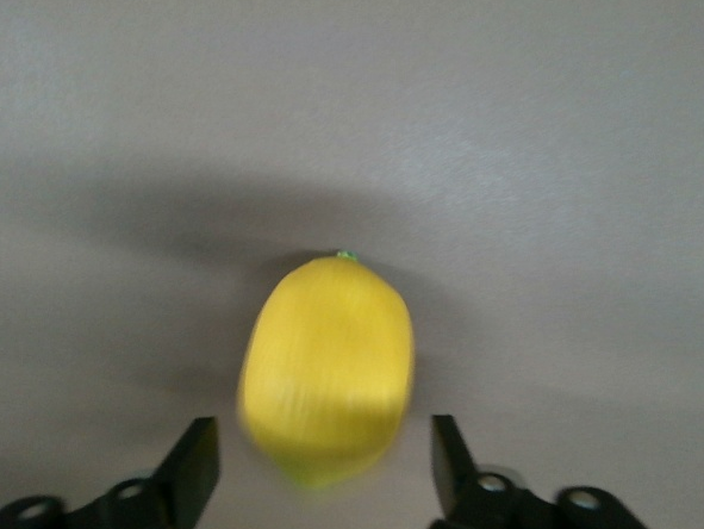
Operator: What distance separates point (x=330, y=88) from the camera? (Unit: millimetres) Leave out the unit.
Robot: 188
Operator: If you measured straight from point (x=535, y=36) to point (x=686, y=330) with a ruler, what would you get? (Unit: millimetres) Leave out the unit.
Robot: 141
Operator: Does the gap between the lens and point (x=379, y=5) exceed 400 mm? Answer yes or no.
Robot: no
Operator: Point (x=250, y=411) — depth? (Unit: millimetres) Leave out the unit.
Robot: 153
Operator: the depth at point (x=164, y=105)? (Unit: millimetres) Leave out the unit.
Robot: 192
